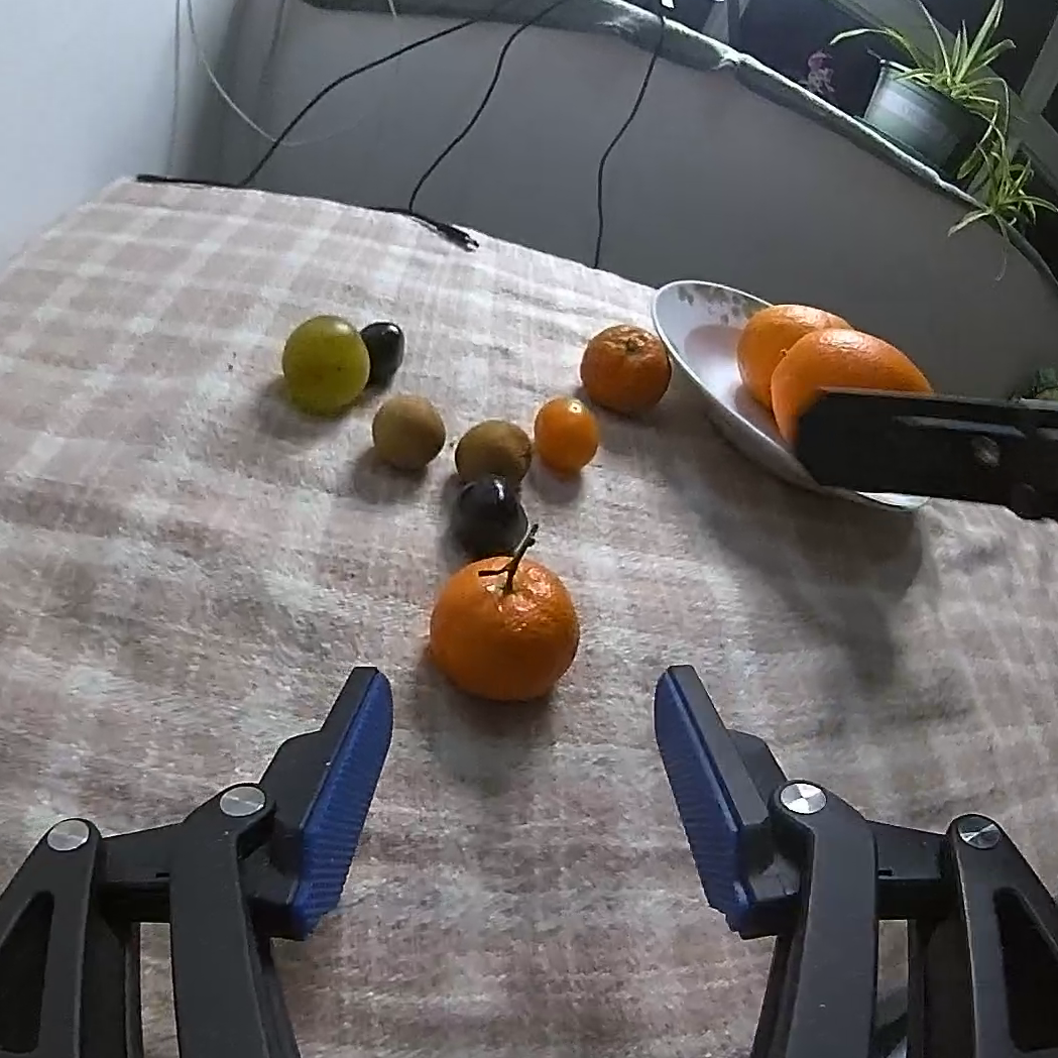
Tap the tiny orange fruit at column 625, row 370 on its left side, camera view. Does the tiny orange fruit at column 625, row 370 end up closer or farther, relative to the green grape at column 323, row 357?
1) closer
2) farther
2

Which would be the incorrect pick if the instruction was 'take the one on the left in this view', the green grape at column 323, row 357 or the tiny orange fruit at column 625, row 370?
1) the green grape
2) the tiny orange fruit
2

